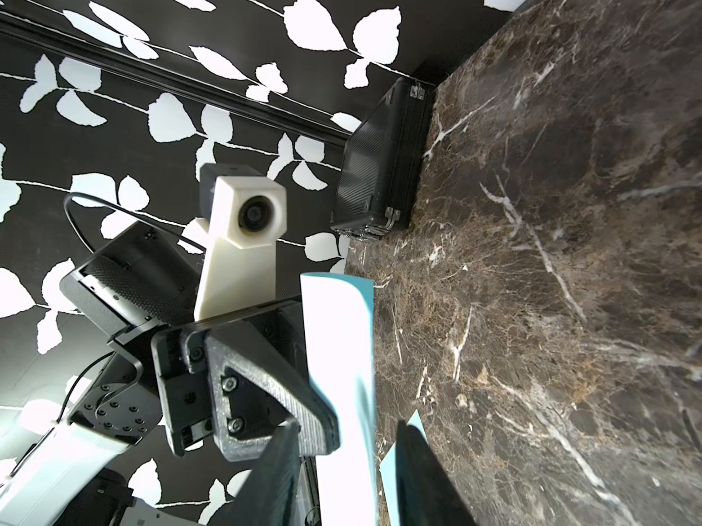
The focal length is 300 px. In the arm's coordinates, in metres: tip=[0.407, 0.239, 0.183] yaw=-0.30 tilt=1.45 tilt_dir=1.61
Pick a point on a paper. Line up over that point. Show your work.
Paper: pixel (335, 342)
Spot straight below the gripper: (695, 482)
Error right in the picture ≈ 0.000 m
Error up in the picture ≈ 0.029 m
Picture right, in the arm's axes = (cos(yaw), sin(yaw)) = (cos(-0.30), sin(-0.30)) = (0.955, -0.296)
Picture up, in the arm's axes = (-sin(yaw), cos(yaw)) = (0.296, 0.955)
Move = error right · picture right + error up · picture up = 0.000 · (0.955, -0.296) + 0.029 · (0.296, 0.955) = (0.009, 0.028) m
Goal = tip + move = (0.407, 0.239) + (0.009, 0.028) = (0.416, 0.267) m
Length of the move = √(0.009² + 0.028²) = 0.029 m
Lined up to begin with (within 0.02 m)? 0.029 ≥ 0.02, so no
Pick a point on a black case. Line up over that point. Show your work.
Black case: pixel (381, 165)
Spot straight below the gripper: (695, 482)
Error right in the picture ≈ -0.102 m
Error up in the picture ≈ 0.378 m
Picture right, in the arm's axes = (cos(yaw), sin(yaw)) = (cos(-0.30), sin(-0.30)) = (0.955, -0.296)
Picture up, in the arm's axes = (-sin(yaw), cos(yaw)) = (0.296, 0.955)
Move = error right · picture right + error up · picture up = -0.102 · (0.955, -0.296) + 0.378 · (0.296, 0.955) = (0.014, 0.391) m
Goal = tip + move = (0.407, 0.239) + (0.014, 0.391) = (0.421, 0.630) m
Length of the move = √(0.014² + 0.391²) = 0.391 m
Lined up to begin with (within 0.02 m)? 0.391 ≥ 0.02, so no
